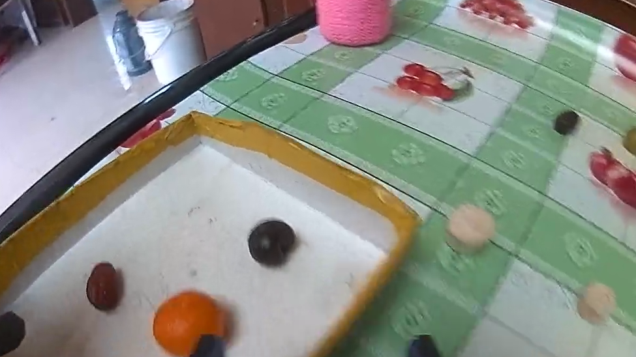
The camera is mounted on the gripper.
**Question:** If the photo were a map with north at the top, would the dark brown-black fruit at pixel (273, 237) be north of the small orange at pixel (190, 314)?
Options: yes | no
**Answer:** yes

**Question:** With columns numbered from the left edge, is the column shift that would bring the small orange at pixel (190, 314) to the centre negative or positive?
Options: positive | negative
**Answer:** positive

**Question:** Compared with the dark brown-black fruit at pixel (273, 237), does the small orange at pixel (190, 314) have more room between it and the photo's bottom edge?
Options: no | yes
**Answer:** no

